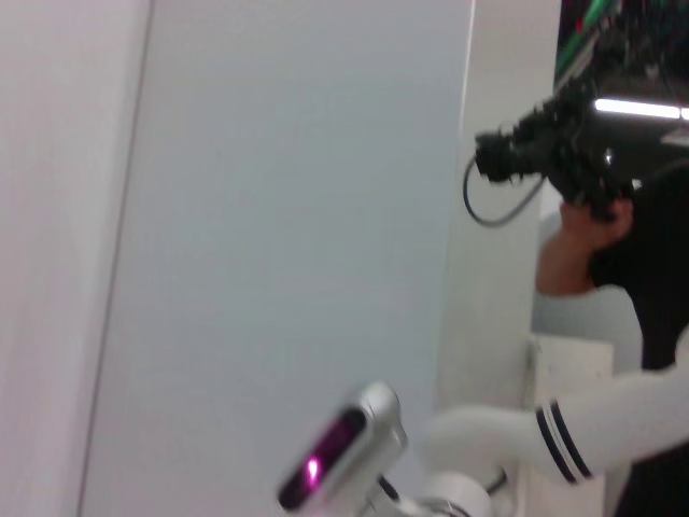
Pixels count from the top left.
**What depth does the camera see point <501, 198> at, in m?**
1.664

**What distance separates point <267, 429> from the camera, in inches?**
28.9

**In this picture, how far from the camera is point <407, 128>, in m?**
0.752

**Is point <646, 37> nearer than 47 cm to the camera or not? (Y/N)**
N.

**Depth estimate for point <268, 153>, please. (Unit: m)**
0.759

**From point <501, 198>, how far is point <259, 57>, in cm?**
103.1

